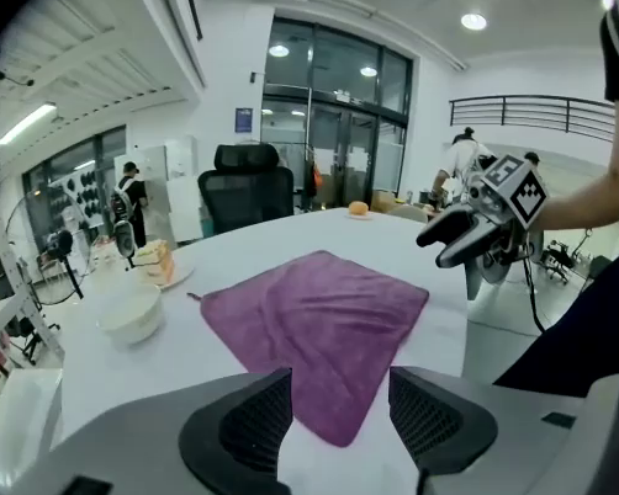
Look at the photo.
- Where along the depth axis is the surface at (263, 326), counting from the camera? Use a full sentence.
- The distance from the camera to the surface at (263, 326) is 230 mm.
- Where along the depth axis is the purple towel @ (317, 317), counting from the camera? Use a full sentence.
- The distance from the camera to the purple towel @ (317, 317) is 245 mm.
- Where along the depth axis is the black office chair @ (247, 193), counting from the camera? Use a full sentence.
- The distance from the camera to the black office chair @ (247, 193) is 1021 mm.
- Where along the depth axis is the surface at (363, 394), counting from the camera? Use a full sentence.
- The distance from the camera to the surface at (363, 394) is 139 mm.
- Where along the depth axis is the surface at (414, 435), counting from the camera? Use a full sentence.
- The distance from the camera to the surface at (414, 435) is 48 mm.
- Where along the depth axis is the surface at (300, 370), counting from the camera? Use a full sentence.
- The distance from the camera to the surface at (300, 370) is 169 mm.
